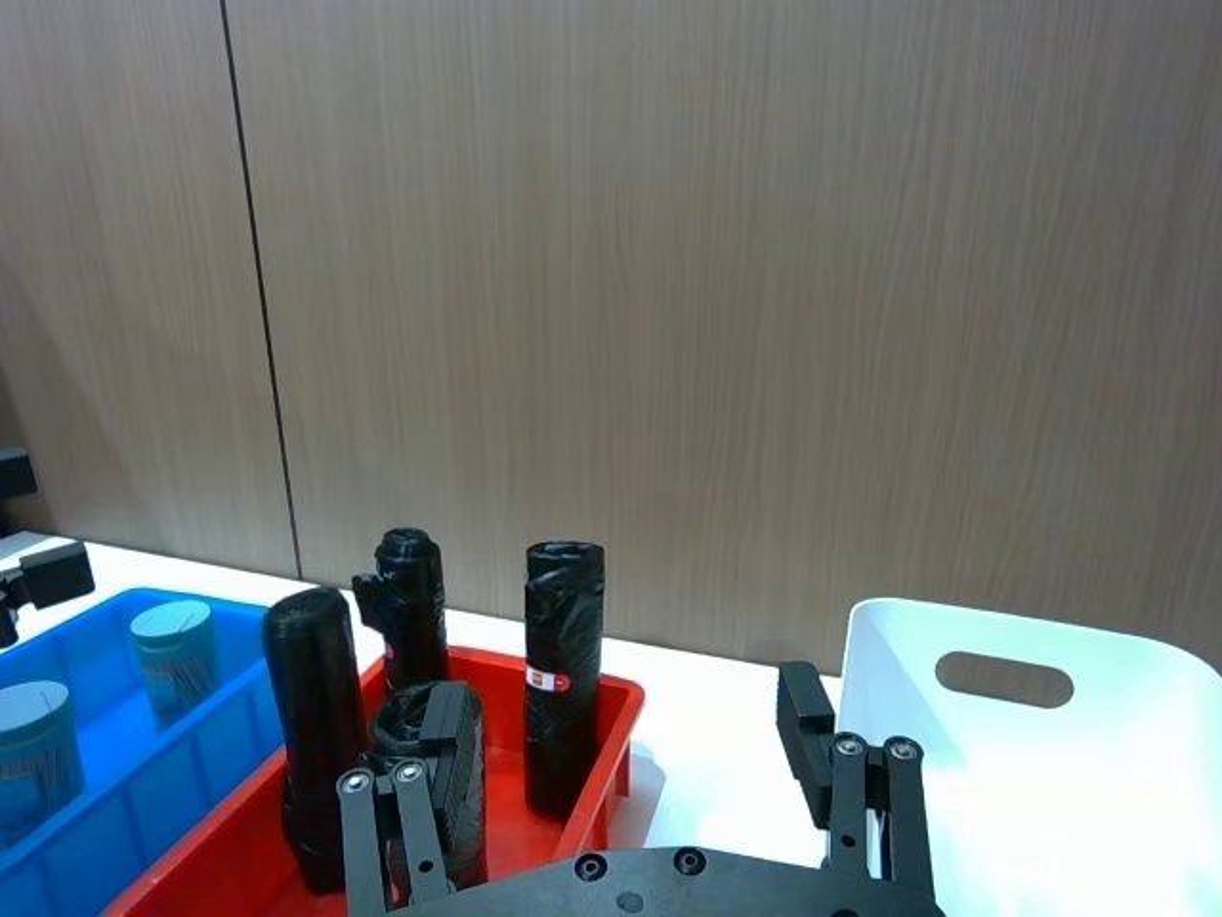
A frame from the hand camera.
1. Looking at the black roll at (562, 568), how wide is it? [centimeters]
About 4.0 cm, judging by the image.
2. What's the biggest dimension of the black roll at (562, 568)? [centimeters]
I'd put the black roll at (562, 568) at 16.3 cm.
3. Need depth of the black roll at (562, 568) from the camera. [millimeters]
The black roll at (562, 568) sits about 418 mm away.
